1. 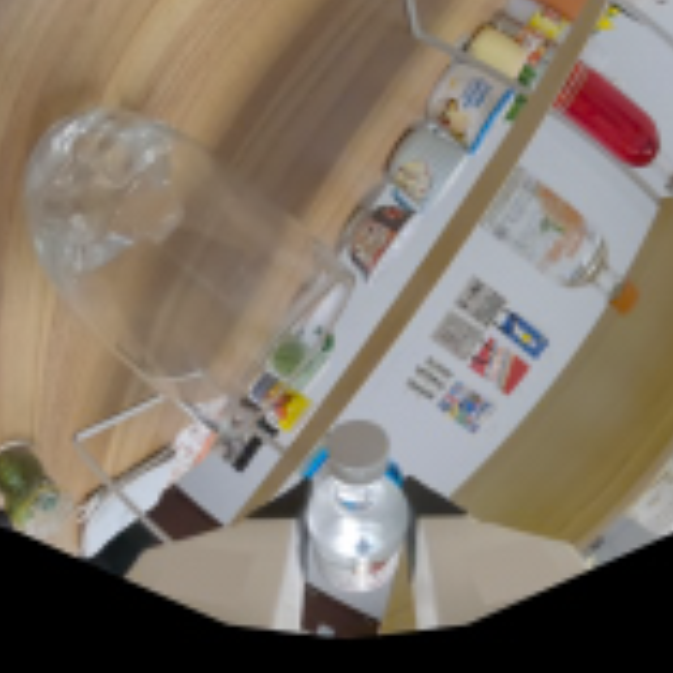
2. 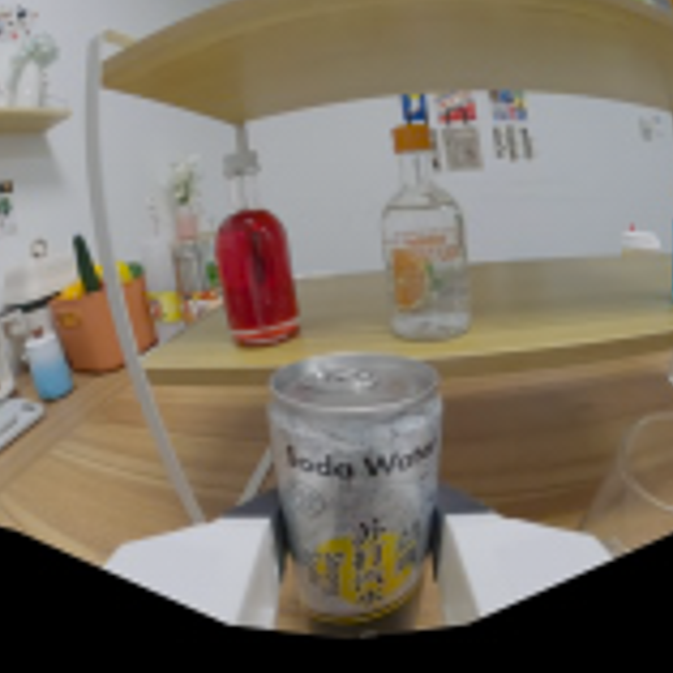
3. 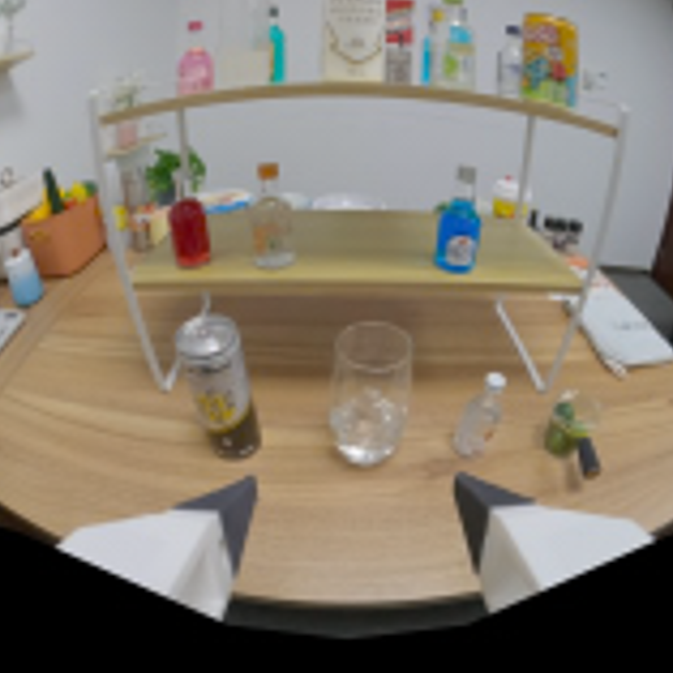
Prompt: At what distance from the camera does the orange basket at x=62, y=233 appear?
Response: Approximately 610mm.

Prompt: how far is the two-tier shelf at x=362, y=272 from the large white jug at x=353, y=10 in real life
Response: Approximately 233mm.

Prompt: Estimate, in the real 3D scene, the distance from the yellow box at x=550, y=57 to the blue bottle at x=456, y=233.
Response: Approximately 191mm.

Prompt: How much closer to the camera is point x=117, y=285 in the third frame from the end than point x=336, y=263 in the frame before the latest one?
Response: 1935mm.

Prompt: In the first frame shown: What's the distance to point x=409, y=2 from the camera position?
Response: Approximately 230mm.

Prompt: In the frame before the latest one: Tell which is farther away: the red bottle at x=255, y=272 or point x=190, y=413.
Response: Point x=190, y=413.

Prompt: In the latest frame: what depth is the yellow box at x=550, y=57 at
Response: Approximately 207mm.

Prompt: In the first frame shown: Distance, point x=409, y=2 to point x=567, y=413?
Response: Approximately 390mm.

